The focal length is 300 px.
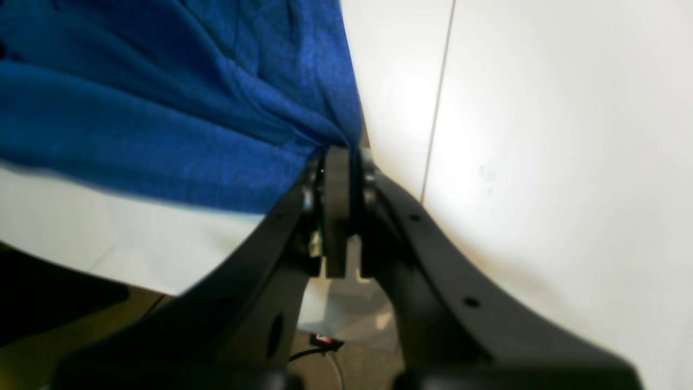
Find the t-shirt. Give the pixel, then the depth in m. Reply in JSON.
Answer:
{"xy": [163, 108], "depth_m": 0.179}

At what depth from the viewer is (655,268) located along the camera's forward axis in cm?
15.6

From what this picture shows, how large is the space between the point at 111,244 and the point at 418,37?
10.47 inches

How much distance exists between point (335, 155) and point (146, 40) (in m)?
0.157

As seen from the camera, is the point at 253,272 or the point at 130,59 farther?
the point at 130,59

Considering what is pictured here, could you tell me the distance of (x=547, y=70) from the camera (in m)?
0.157

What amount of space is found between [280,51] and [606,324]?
23.5 cm

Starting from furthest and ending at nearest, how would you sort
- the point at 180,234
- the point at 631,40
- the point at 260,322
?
the point at 180,234 → the point at 631,40 → the point at 260,322

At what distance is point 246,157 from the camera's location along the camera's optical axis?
17.4cm

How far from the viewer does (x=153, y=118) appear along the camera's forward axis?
18.3cm

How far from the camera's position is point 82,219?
234 millimetres

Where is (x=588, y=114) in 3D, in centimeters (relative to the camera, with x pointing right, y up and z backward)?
(12.7, 4.3, -15.5)

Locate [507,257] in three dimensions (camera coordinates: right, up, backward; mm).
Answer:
(92, -35, -170)

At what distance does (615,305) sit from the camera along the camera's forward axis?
16.2 centimetres

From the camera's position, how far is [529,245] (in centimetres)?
16.7

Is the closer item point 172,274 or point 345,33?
point 345,33

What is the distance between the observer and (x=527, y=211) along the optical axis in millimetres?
166

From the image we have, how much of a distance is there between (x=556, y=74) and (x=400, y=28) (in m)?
0.087
